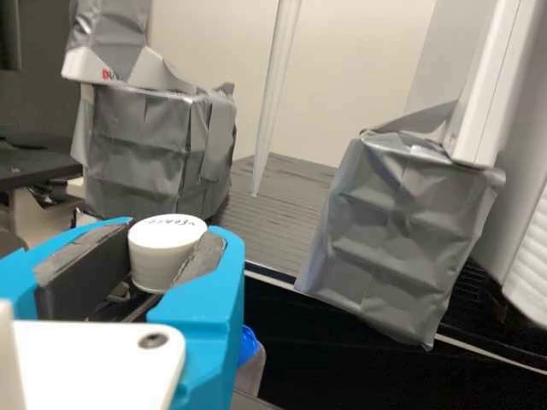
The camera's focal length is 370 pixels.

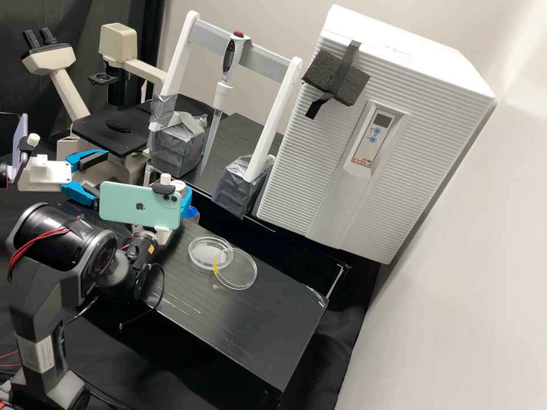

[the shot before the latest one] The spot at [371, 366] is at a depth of 449 mm.
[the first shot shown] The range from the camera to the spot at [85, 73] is 275 mm.
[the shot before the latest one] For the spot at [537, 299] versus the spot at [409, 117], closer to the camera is the spot at [537, 299].
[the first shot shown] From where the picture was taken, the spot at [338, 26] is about 726 mm away.
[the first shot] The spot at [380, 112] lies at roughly 731 mm from the camera.
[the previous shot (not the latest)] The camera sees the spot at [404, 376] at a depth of 446 mm.
